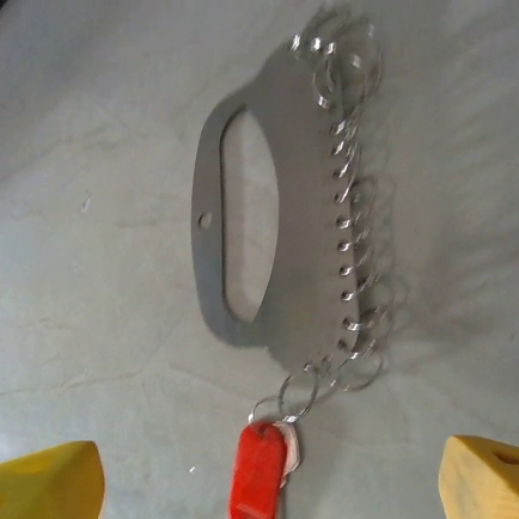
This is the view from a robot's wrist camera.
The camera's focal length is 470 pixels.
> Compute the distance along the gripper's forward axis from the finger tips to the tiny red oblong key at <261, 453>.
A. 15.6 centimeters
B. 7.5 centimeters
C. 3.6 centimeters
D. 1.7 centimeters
B
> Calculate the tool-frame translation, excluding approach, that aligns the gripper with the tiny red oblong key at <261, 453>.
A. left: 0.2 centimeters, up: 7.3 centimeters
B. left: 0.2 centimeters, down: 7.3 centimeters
B
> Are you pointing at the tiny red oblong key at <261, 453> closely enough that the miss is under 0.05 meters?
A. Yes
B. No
B
